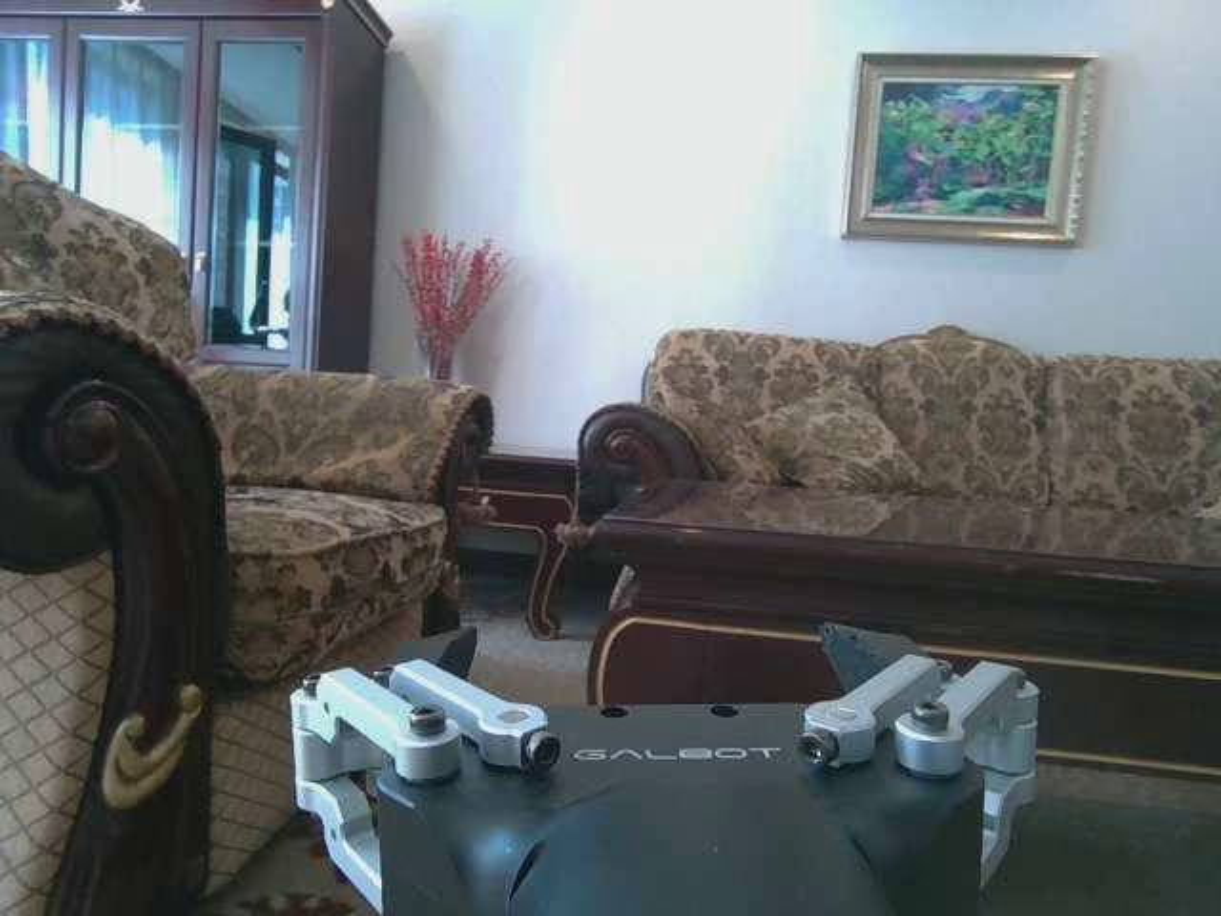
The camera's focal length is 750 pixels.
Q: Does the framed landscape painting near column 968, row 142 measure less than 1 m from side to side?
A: Yep
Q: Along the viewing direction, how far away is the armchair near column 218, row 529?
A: 0.77 m
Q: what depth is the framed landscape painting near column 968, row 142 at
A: 2.63 m
